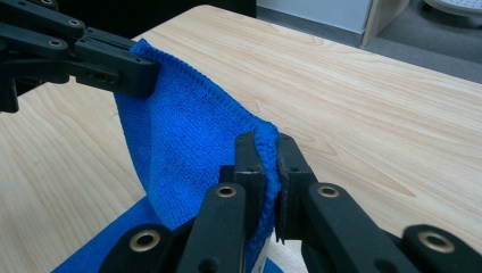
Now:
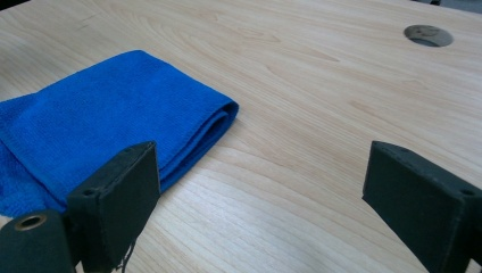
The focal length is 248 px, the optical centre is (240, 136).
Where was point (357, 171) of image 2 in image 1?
out of view
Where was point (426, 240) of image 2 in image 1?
on the gripper
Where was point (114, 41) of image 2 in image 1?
hidden
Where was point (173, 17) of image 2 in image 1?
hidden
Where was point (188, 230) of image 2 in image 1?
out of view
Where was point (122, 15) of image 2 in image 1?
hidden
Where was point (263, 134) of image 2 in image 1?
out of view
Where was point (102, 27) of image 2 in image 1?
hidden
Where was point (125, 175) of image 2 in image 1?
on the gripper
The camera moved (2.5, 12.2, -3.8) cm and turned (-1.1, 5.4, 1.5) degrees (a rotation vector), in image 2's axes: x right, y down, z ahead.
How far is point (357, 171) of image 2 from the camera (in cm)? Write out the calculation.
Match in image 1: out of view, so can't triangulate
Depth by eye ≈ 17.6 cm
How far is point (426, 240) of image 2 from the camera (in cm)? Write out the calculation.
Match in image 1: it moves with the camera, so can't triangulate
Depth by eye ≈ 6.9 cm
